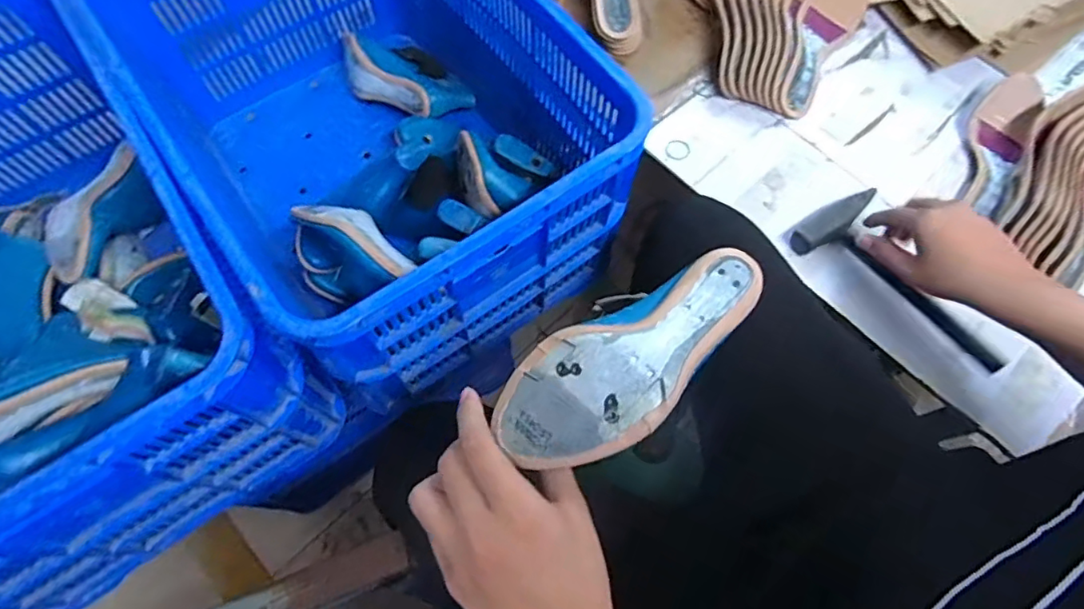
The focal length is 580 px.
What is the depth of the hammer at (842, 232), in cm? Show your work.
Edges: (787, 230), (1006, 363)
Physical size across the view ~ 28.5 cm
Size in the image = sqrt((1006 - 787)**2 + (363 - 230)**2) = 256 px
Distance from the camera = focal length * physical size / size in the image = 580 * 28.5 / 256 = 64.6 cm
